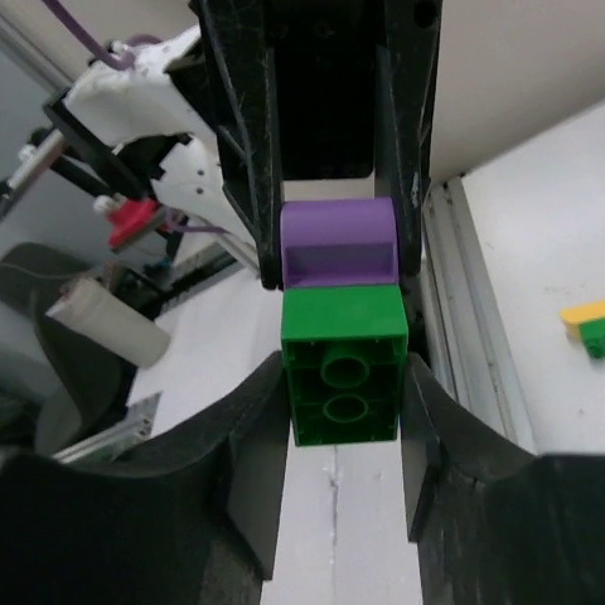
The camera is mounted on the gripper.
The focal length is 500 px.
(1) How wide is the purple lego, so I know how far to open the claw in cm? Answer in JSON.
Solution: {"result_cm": 3.1}
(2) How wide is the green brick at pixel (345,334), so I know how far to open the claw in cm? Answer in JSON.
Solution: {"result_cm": 3.1}
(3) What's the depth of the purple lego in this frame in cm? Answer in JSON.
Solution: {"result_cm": 13.3}
